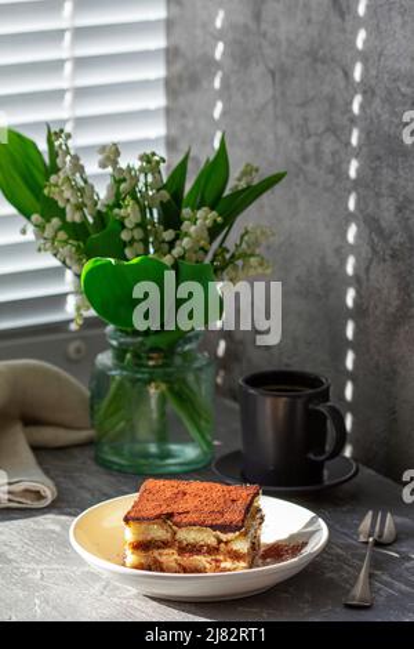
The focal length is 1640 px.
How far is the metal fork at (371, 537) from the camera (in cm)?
139.5
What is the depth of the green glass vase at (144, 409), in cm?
156.7
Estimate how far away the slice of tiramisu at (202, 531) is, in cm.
129.9
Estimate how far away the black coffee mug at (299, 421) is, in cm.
147.3
